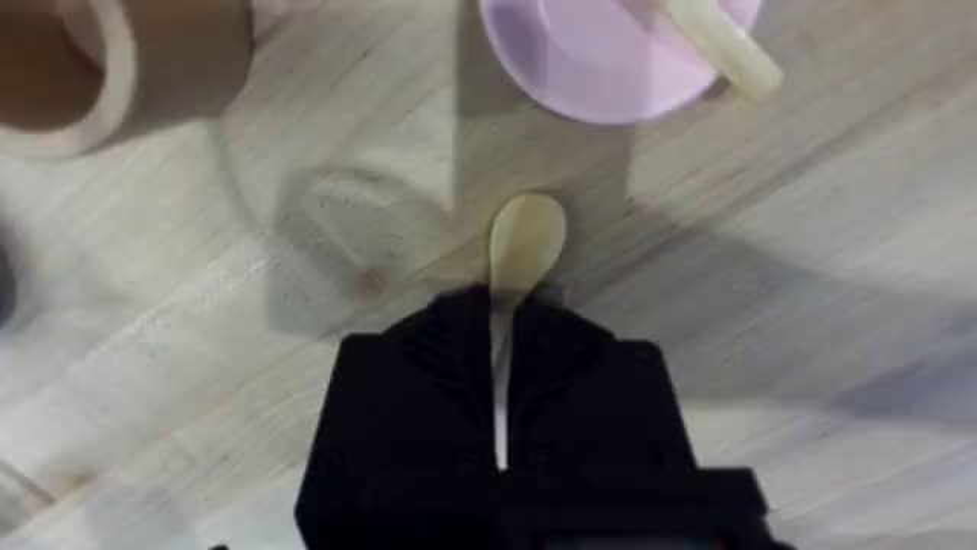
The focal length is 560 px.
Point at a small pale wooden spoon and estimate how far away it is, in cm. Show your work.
Pixel: (527, 242)
Edge pixels: (490, 249), (562, 249)
Apparent size = 562 - 490 = 72 px
True size ≈ 2.6 cm
Distance from the camera = focal length * true size / apparent size = 560 * 2.6 / 72 = 20.2 cm
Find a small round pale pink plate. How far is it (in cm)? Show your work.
Pixel: (596, 54)
Edge pixels: (501, 62), (706, 62)
Apparent size = 706 - 501 = 205 px
True size ≈ 6.0 cm
Distance from the camera = focal length * true size / apparent size = 560 * 6.0 / 205 = 16.4 cm
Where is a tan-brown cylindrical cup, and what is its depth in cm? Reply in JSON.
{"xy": [119, 67], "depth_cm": 12.4}
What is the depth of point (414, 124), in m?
0.18
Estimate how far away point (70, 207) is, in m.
0.20
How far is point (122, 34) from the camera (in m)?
0.12
